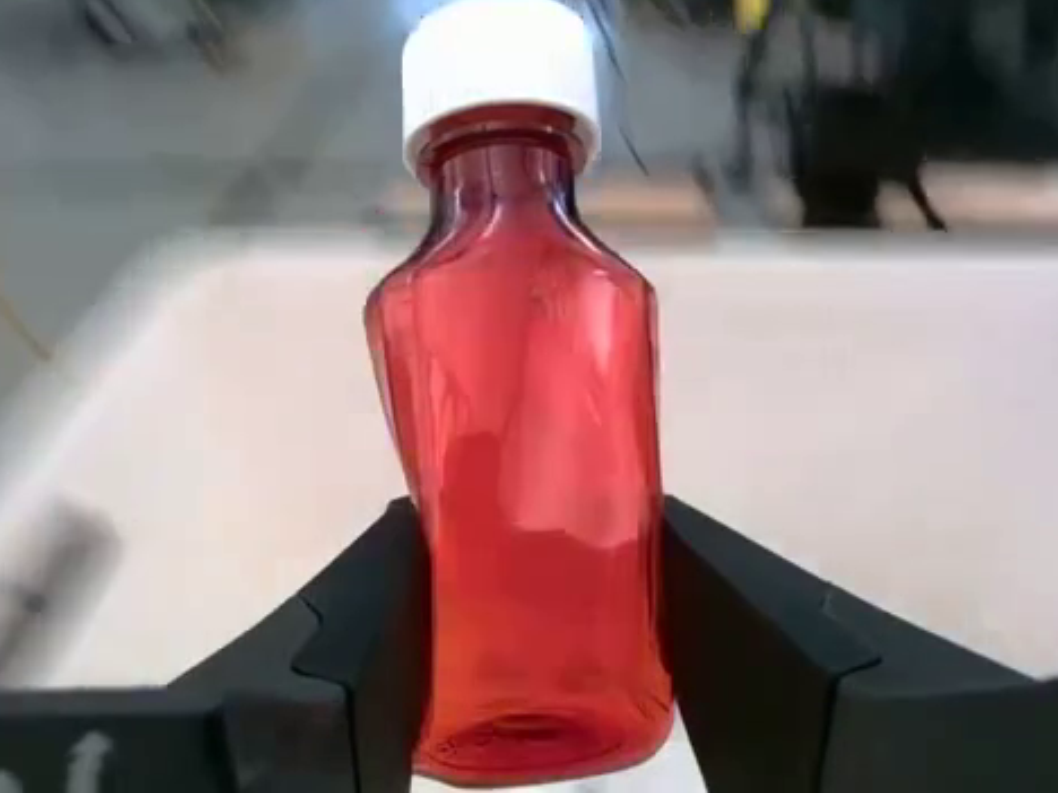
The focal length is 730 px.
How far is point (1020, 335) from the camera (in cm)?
22.3
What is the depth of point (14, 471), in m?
0.209
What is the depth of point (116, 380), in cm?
24.4
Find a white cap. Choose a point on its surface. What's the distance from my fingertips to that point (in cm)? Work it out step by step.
Where the fingertips would meet: at (530, 522), depth ≈ 11.0 cm
White cap: at (500, 75), depth ≈ 9.2 cm
Ahead = object depth - fingertip depth = 9.2 - 11.0 = -1.8 cm
Right of the fingertips ≈ -0.5 cm
Down from the fingertips ≈ -5.9 cm
Total distance = √(ahead² + right² + down²) = √((-1.8)² + (-0.5)² + (-5.9)²) = 6.2 cm
